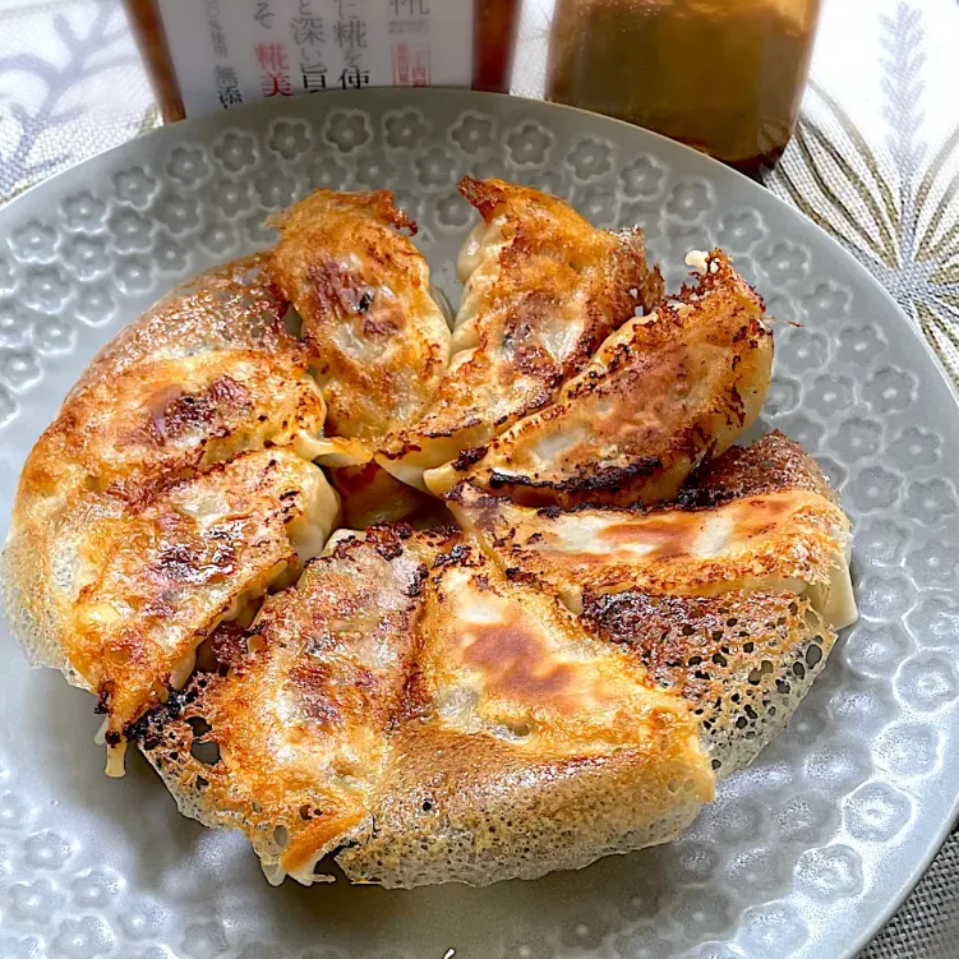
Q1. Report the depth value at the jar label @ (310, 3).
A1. around 42.5 centimeters

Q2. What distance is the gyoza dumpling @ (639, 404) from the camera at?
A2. around 38.7 centimeters

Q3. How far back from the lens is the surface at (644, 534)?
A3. around 37.7 centimeters

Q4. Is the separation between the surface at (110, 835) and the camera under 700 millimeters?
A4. yes

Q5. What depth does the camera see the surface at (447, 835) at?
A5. around 34.6 centimeters

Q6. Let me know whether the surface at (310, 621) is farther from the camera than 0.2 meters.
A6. yes

